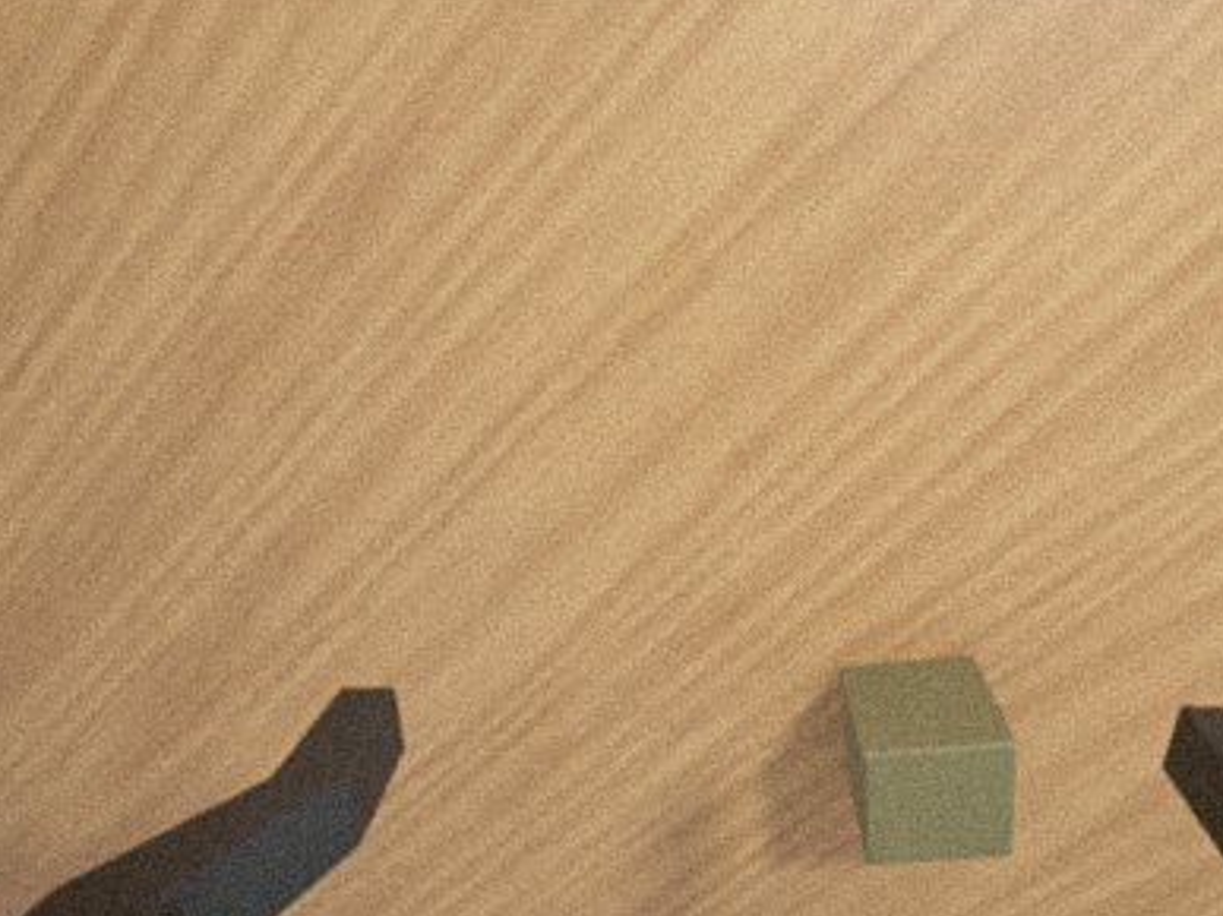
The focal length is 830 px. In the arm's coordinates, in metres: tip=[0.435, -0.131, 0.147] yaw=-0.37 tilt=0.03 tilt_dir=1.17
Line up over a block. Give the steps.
Block: at (927, 762)
Going straight down, the gripper lands at: (747, 458)
Gap right in the image ≈ 0.045 m
Gap up in the image ≈ -0.065 m
Image right, in the arm's axes = (cos(yaw), sin(yaw)) = (cos(-0.37), sin(-0.37)) = (0.932, -0.362)
Image up, in the arm's axes = (-sin(yaw), cos(yaw)) = (0.362, 0.932)
Move = gap right × image right + gap up × image up = 0.045 × (0.932, -0.362) + (-0.065) × (0.362, 0.932) = (0.018, -0.077) m
New position = tip + move = (0.435, -0.131) + (0.018, -0.077) = (0.453, -0.208) m
Length of the move = √(0.018² + (-0.077)²) = 0.079 m
Lined up before the move (within 0.02 m)? 0.079 ≥ 0.02, so no
